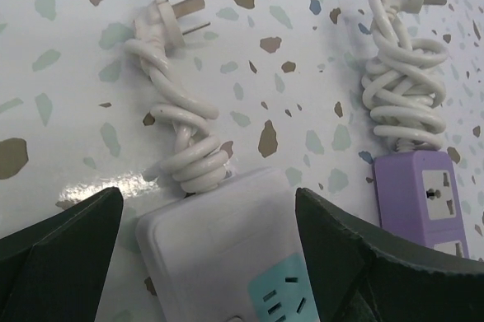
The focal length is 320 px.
Input: To make 'the purple power strip near (419, 203) is ___ the camera than the white power strip near (223, 249)' true, which would you put in the blank, closer to or farther from?
Output: farther from
Input: Suppose you list the objects from nearest to farthest relative to the camera. Is the purple power strip near (419, 203) listed earlier than the white power strip near (223, 249)?
Output: no
